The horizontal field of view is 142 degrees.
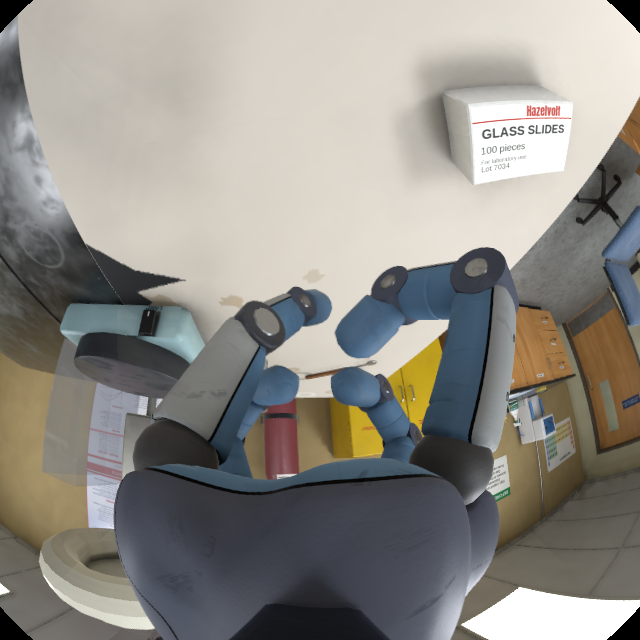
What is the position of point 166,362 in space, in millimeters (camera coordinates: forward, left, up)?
(286, 195, -54)

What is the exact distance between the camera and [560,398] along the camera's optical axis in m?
2.41

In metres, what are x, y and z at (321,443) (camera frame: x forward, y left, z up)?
(1.788, -0.011, -0.923)

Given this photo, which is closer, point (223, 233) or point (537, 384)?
point (223, 233)

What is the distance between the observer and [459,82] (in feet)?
0.32

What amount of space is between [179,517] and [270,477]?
1704 mm

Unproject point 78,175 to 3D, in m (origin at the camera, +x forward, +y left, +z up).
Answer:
(0.121, 0.198, 0.118)

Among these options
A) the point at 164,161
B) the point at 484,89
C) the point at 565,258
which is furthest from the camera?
the point at 565,258

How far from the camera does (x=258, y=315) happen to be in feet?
0.26

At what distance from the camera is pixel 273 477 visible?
54.85 inches

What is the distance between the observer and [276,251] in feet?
0.77

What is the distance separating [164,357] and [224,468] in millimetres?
248

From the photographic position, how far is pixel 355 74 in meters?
0.10

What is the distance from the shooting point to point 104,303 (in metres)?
0.28

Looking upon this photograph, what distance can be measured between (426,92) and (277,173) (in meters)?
0.12

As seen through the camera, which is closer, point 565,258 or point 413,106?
point 413,106

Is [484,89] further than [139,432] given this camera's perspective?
No

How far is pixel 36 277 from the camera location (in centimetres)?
20.0

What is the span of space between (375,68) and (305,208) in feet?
0.40

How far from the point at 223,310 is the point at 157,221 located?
152mm

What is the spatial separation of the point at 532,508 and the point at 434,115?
3.50 meters

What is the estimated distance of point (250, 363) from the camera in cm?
6.6

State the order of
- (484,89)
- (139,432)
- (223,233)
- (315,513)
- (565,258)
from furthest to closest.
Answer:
(565,258), (139,432), (223,233), (484,89), (315,513)
